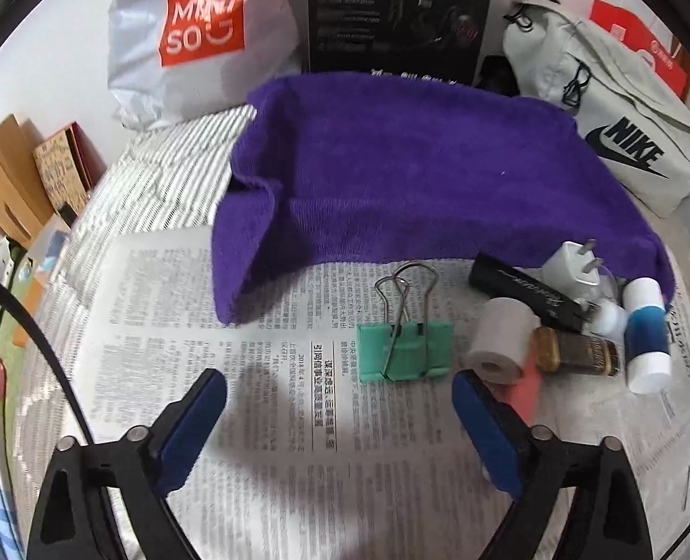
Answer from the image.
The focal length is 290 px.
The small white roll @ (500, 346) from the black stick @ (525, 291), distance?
about 1.9 in
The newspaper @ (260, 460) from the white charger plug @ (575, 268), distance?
about 7.5 in
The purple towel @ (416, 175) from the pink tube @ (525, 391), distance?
about 6.2 in
